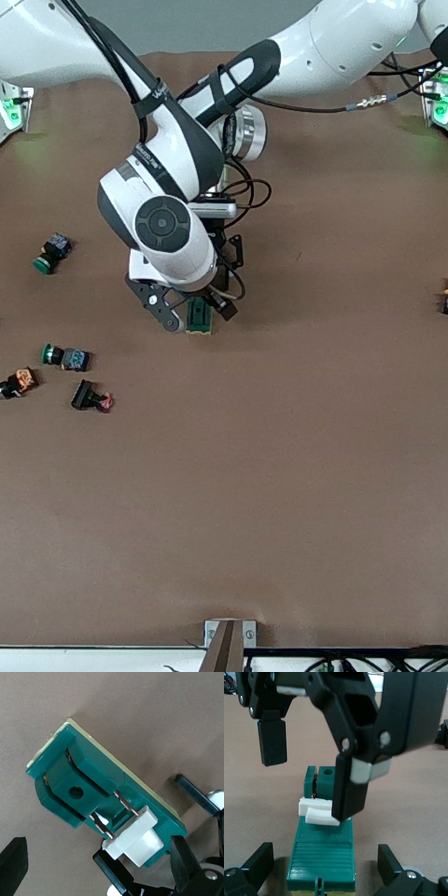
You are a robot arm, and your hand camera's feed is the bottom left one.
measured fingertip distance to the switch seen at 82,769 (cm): 6
